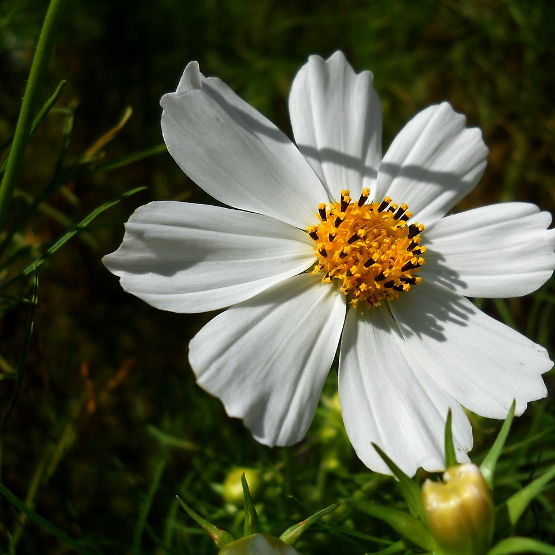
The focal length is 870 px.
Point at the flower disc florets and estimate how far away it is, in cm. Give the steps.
Pixel: (367, 248)
Edges: (318, 211), (419, 282)
Apparent size = √((419 - 318)² + (282 - 211)²) = 123 px
True size ≈ 2.0 cm
Depth = focal length · true size / apparent size = 870 · 2.0 / 123 = 14.1 cm
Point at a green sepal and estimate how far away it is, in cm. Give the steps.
Pixel: (496, 448)
Edges: (485, 483), (515, 399)
Apparent size = √((515 - 485)² + (483 - 399)²) = 89 px
True size ≈ 1.1 cm
Depth = focal length · true size / apparent size = 870 · 1.1 / 89 = 10.8 cm
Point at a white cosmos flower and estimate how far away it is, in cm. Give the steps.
Pixel: (340, 266)
Edges: (163, 133), (533, 399)
Apparent size = √((533 - 163)² + (399 - 133)²) = 456 px
True size ≈ 7.3 cm
Depth = focal length · true size / apparent size = 870 · 7.3 / 456 = 13.9 cm
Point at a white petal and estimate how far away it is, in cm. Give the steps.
Pixel: (205, 254)
Edges: (103, 259), (311, 251)
Apparent size = √((311 - 103)² + (259 - 251)²) = 208 px
True size ≈ 3.1 cm
Depth = focal length · true size / apparent size = 870 · 3.1 / 208 = 13.0 cm
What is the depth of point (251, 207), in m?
0.137
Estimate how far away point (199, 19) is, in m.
0.236
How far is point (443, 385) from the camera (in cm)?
13.7
